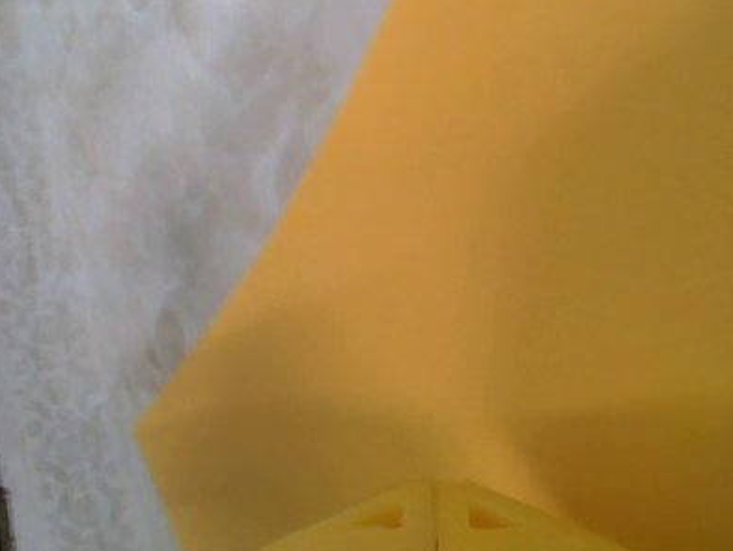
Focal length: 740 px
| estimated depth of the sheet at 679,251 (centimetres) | 7.8 |
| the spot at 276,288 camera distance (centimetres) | 15.3 |
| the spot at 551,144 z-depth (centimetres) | 9.1 |
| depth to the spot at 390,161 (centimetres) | 11.9 |
